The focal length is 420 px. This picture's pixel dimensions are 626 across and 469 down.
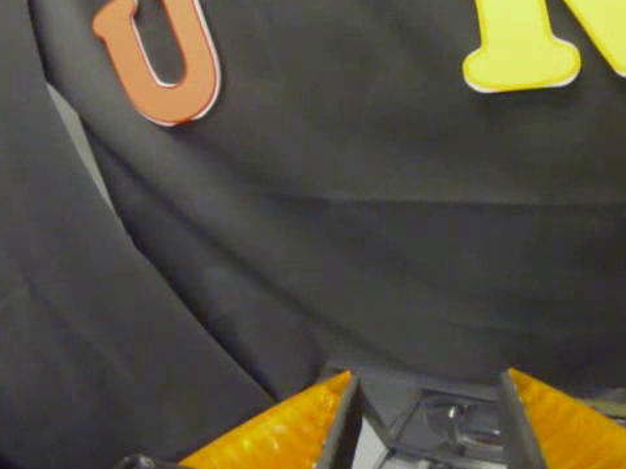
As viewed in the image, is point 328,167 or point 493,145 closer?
point 493,145

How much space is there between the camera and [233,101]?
598 mm

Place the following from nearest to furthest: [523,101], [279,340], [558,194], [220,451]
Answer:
1. [220,451]
2. [523,101]
3. [558,194]
4. [279,340]

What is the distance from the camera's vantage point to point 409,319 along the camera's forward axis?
2.602 ft

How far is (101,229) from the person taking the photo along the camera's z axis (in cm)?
83.7

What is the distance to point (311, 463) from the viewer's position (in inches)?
3.73

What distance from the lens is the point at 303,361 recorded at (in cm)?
112.6

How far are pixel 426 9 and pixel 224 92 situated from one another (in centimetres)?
34.2

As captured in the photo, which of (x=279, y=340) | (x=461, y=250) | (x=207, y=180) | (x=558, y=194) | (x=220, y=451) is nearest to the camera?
(x=220, y=451)

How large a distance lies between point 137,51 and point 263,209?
40.3 cm

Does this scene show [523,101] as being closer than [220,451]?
No

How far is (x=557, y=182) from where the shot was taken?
421 mm

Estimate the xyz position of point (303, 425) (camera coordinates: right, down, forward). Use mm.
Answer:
(-7, 65, 116)

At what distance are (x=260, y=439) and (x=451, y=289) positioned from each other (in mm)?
608

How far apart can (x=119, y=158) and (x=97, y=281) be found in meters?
0.30

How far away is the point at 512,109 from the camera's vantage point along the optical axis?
38.9 cm

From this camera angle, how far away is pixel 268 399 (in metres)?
1.16

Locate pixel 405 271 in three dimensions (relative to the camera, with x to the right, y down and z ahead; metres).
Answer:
(0.150, 0.069, 0.677)

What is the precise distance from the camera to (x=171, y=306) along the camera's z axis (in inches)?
37.37

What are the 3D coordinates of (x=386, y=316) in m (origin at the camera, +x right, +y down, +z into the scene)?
(0.139, 0.189, 0.818)

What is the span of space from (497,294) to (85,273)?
83.6 centimetres

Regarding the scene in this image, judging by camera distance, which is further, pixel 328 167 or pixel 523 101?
pixel 328 167

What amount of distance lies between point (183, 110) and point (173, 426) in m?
0.95
